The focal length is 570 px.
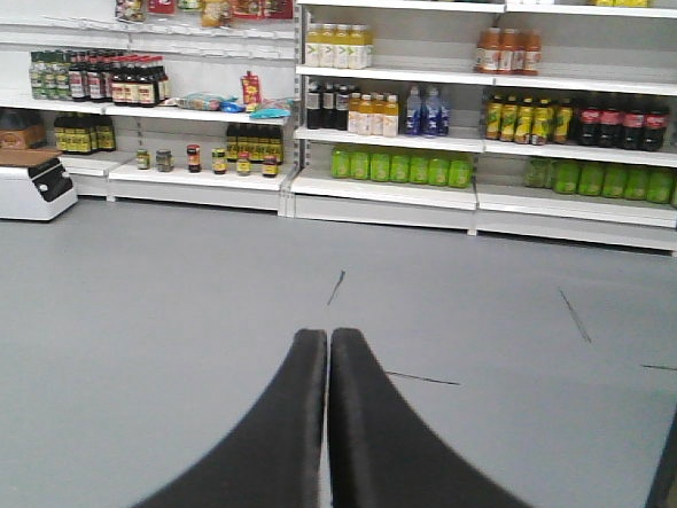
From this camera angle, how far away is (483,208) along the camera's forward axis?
259.7cm

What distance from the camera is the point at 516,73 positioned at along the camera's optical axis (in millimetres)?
2574

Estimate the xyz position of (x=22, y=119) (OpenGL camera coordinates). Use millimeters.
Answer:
(-1678, 714, -2987)

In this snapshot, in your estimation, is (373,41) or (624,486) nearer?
(624,486)

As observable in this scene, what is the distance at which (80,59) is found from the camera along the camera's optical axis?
109.21 inches

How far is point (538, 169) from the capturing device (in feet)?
9.19

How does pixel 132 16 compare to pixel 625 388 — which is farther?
pixel 132 16

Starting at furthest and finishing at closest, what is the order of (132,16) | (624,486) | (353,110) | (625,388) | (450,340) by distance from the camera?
(132,16) > (353,110) > (450,340) > (625,388) > (624,486)

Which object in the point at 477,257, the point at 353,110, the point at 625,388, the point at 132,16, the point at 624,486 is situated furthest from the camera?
the point at 132,16

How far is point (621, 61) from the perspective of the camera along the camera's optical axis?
8.618 ft

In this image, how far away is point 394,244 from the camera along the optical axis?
2527mm

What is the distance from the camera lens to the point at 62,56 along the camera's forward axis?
282.6cm

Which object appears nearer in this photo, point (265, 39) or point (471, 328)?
point (471, 328)

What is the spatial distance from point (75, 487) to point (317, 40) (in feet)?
6.51

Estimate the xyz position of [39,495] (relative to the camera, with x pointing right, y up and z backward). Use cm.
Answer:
(-63.5, -51.4, -123.0)

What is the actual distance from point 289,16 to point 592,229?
1.74m

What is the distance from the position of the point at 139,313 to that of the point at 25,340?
0.34m

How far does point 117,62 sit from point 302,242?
1.30 meters

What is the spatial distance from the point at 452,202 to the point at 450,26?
0.84 metres

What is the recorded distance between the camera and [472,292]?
2150mm

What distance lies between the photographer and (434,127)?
2635 millimetres

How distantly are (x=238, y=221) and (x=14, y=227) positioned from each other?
0.98 m

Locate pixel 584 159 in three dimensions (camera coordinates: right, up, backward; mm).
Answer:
(1162, 446, -2707)
